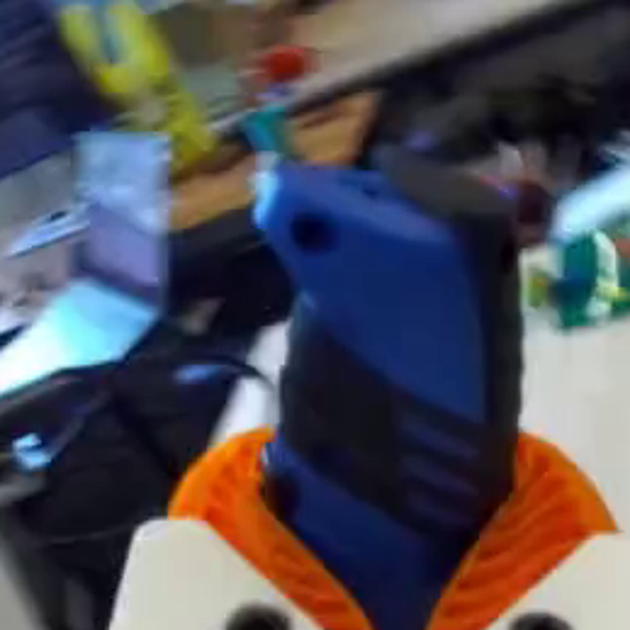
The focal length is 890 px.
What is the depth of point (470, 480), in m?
0.142
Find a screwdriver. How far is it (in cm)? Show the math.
Position in the image: (400, 356)
Edges: (277, 438), (517, 432)
Size in the image = sqrt((517 - 277)**2 + (438 - 432)**2) = 240 px
Physical size ~ 3.9 cm
Depth = focal length * physical size / size in the image = 890 * 3.9 / 240 = 14.5 cm
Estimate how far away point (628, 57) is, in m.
2.724
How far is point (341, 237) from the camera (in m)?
0.133
